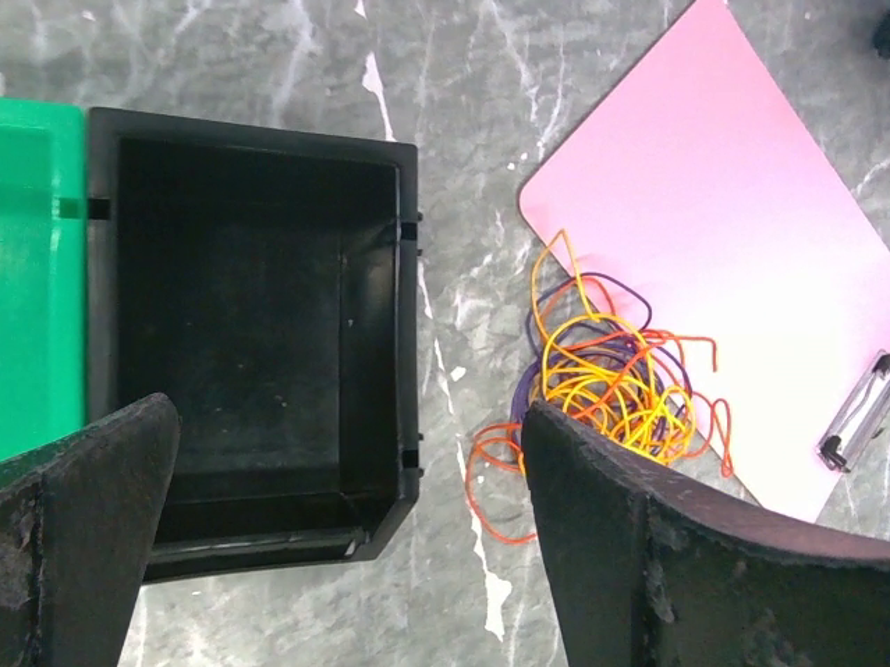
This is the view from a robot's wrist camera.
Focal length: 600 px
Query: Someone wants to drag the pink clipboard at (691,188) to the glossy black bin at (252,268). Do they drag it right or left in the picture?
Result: left
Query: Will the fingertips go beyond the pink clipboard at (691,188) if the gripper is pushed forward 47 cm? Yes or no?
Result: yes
